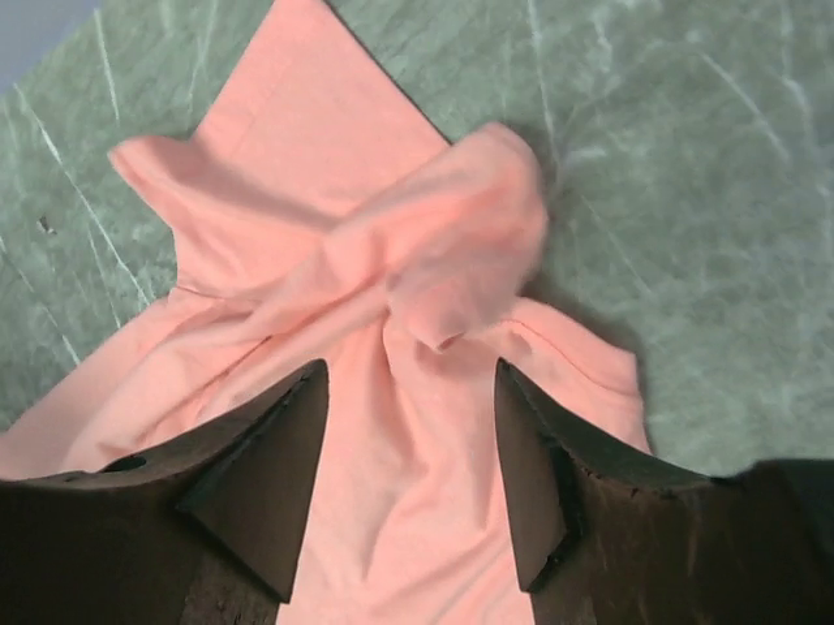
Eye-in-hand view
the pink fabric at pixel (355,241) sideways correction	left: 3.4 centimeters
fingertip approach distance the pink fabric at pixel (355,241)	11.8 centimeters
